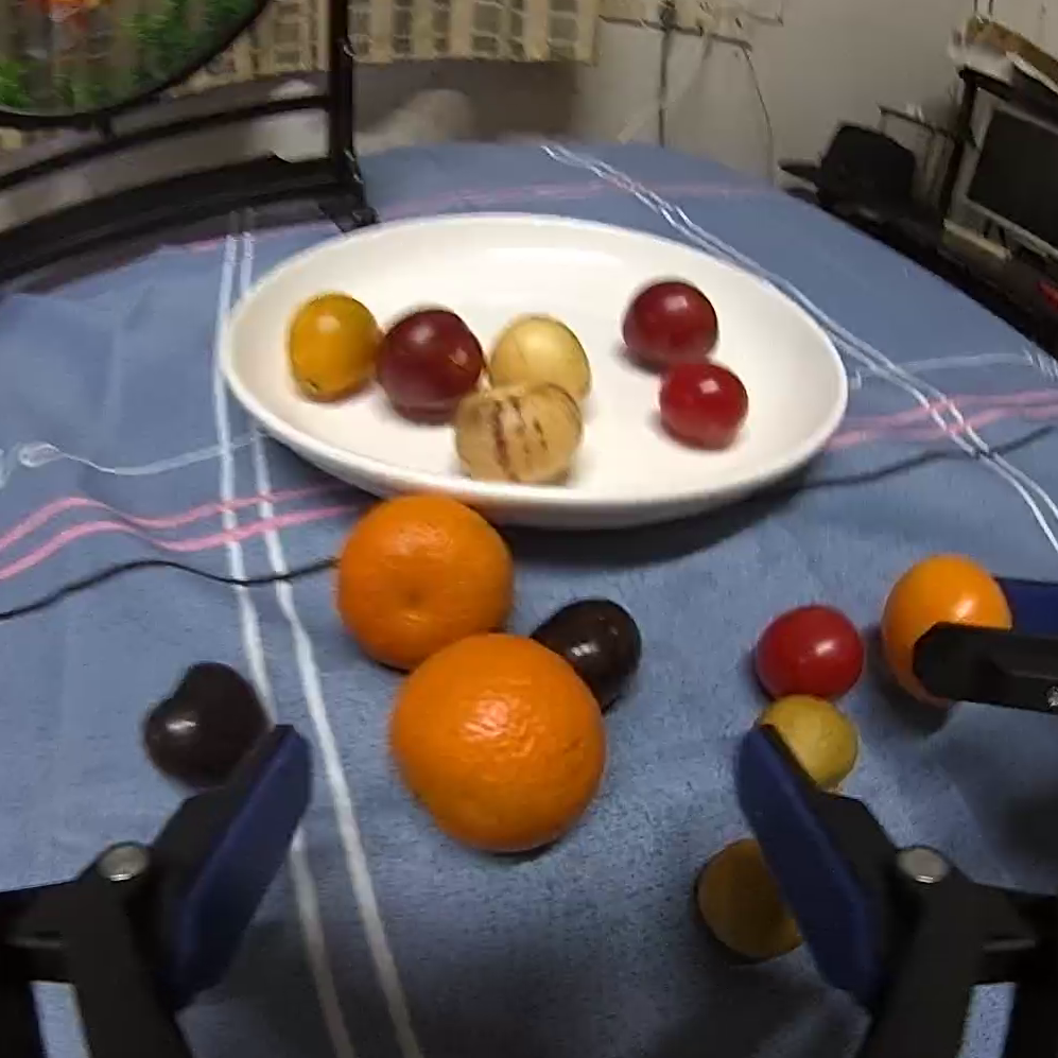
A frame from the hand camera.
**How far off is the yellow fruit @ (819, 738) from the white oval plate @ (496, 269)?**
28.6 cm.

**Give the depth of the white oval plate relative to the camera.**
32.6 cm.

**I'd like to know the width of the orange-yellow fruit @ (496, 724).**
3.9 cm.

